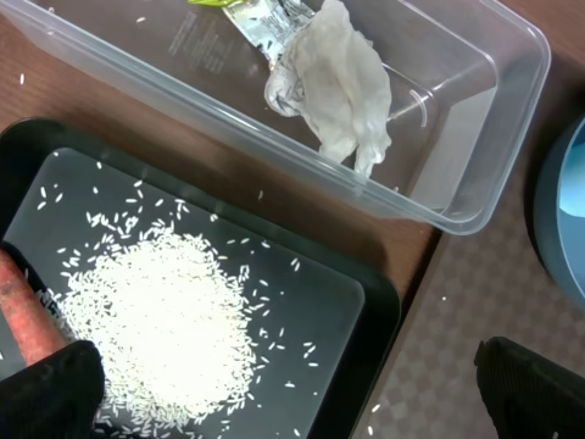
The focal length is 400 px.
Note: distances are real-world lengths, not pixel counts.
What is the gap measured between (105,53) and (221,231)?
135mm

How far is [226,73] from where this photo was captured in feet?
0.947

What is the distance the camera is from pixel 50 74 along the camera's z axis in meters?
0.268

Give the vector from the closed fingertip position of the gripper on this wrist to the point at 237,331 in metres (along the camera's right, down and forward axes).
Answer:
(-0.037, 0.046, 0.187)

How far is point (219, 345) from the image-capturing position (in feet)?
0.916

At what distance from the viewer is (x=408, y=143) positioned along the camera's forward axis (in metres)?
0.316

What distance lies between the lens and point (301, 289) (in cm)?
29.3

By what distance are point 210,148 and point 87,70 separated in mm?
96

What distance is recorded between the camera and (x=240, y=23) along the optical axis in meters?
0.288

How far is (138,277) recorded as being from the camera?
0.887 feet

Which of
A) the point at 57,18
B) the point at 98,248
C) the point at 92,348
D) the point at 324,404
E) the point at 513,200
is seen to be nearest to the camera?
the point at 92,348

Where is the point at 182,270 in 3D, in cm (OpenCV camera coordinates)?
(-7.7, 3.5, 27.6)

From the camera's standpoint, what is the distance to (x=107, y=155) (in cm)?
26.4

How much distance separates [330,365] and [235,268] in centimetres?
10.2

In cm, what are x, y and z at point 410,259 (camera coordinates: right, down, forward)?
(9.3, 3.1, 31.3)

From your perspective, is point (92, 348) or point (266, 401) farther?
point (266, 401)

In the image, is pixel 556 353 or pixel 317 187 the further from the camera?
pixel 556 353

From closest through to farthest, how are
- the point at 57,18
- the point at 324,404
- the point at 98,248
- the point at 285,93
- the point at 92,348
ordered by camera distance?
the point at 92,348 → the point at 57,18 → the point at 285,93 → the point at 98,248 → the point at 324,404

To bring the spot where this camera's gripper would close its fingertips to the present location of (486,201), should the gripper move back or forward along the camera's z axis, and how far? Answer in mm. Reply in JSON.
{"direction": "forward", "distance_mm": 124}

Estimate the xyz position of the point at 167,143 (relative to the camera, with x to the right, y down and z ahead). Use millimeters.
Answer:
(-89, -54, 281)

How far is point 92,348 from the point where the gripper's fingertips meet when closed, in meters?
0.045

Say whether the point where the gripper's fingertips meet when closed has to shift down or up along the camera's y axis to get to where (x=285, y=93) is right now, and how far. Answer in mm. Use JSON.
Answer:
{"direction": "up", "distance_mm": 112}

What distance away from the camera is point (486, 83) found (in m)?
0.267

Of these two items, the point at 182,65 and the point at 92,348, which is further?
the point at 182,65

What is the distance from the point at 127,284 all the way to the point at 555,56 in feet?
1.312

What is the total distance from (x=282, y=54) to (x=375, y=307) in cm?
18.8

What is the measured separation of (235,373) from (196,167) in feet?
0.492
